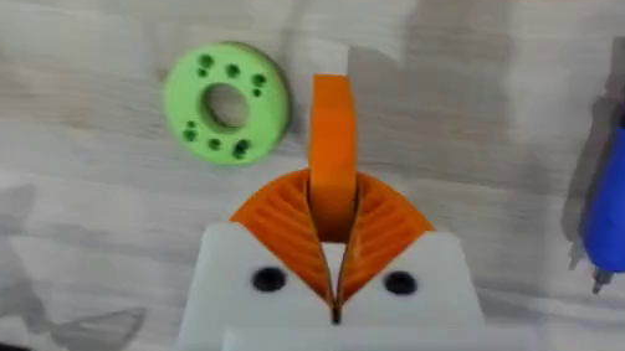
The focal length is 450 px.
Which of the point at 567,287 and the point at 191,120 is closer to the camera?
the point at 191,120

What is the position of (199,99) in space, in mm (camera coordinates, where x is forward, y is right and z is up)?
(326, -81, 54)

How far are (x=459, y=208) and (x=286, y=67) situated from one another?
17.0 cm

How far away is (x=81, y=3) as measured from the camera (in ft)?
1.079

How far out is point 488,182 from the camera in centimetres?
33.9

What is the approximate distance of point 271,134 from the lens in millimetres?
326

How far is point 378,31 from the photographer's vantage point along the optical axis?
30.9 cm

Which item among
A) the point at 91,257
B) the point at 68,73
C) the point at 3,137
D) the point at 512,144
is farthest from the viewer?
the point at 91,257

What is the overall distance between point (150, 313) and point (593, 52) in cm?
42.1

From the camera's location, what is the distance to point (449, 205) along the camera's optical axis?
0.350m

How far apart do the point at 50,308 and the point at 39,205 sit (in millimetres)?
111

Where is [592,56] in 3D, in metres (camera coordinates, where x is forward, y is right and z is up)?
(0.297, 0.187, 0.080)

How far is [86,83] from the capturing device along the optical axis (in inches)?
13.91

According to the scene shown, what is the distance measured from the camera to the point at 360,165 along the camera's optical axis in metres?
0.347

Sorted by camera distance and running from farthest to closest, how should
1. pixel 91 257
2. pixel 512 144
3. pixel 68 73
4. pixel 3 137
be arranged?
pixel 91 257
pixel 3 137
pixel 68 73
pixel 512 144

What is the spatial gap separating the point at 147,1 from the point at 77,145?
0.135 m

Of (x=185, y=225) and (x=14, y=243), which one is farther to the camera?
(x=14, y=243)

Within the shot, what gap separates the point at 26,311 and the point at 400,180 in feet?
1.255

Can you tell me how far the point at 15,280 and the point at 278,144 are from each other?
11.67 inches

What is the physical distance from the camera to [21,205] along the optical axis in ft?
1.330

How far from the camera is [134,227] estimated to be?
0.398 metres

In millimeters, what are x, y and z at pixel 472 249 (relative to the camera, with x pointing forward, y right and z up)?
(361, 128, -59)
